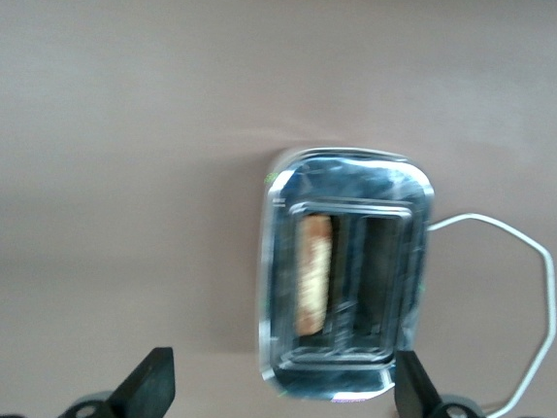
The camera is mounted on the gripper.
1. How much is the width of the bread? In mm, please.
about 33 mm
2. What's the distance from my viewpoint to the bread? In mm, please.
about 353 mm
